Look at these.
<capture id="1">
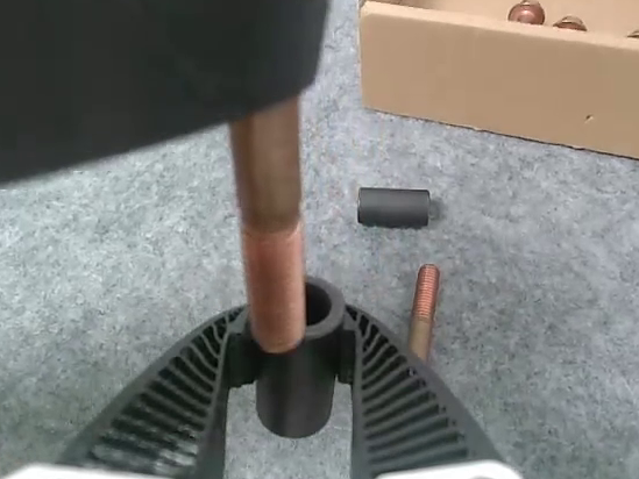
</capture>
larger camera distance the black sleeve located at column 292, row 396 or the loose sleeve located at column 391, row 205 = the loose sleeve
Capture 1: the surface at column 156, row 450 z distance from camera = 8.3 centimeters
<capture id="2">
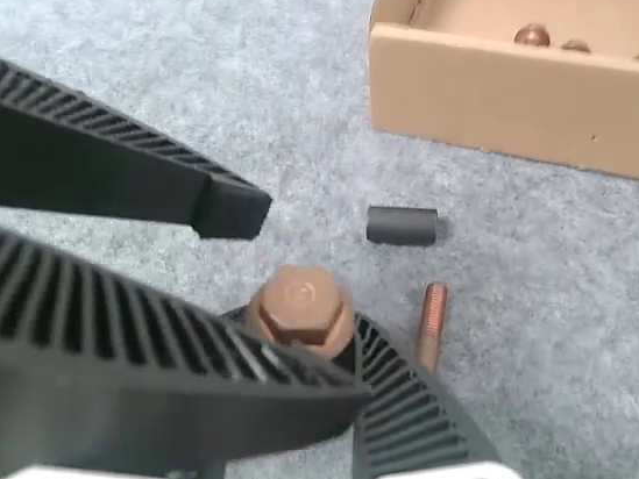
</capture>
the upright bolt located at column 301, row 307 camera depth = 11.4 centimeters
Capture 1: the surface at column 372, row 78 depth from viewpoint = 28.7 centimeters
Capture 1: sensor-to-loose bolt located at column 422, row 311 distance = 23.0 centimeters
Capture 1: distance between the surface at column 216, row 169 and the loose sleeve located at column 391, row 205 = 10.3 centimeters
